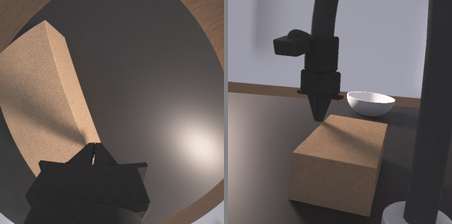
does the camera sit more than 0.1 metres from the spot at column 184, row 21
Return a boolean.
true
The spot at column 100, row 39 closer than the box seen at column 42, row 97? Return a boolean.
false
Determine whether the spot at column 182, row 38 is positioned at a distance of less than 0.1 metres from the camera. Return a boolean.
false
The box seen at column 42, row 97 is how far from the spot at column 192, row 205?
2.855 metres
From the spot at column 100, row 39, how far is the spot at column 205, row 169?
0.415 metres
